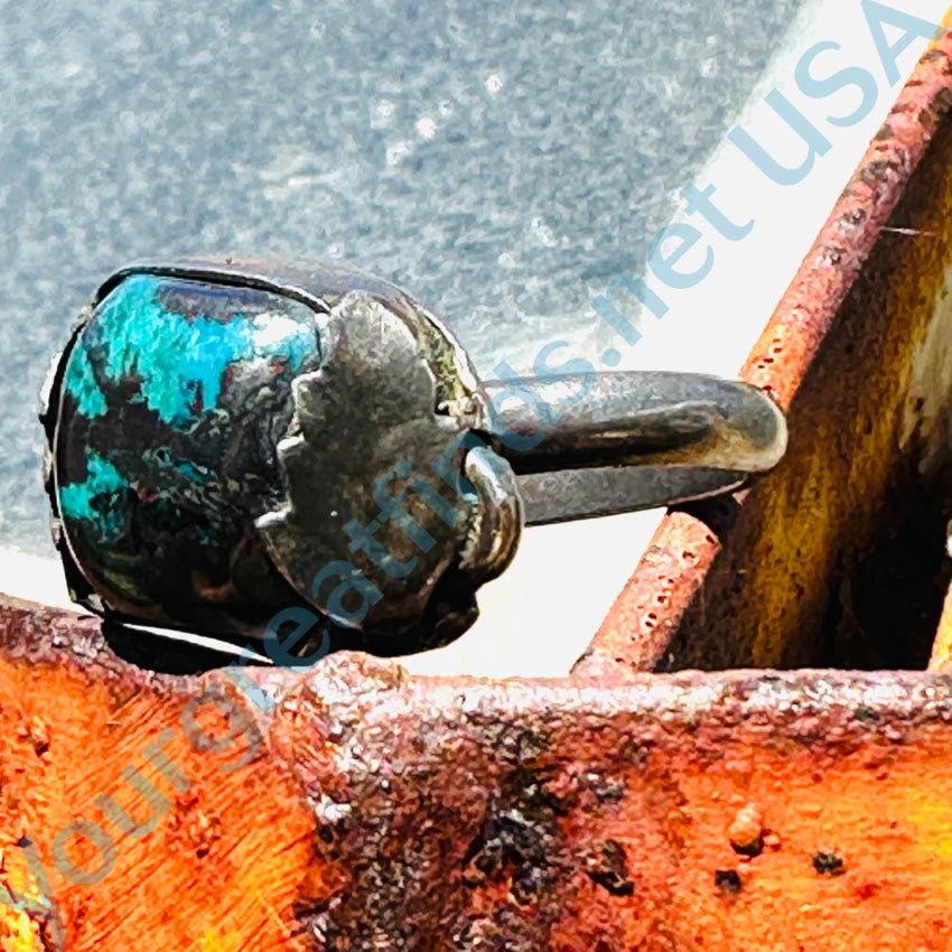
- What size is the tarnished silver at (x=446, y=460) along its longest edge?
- Approx. 1.0 inches
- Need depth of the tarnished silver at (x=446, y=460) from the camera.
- Approx. 3.5 inches
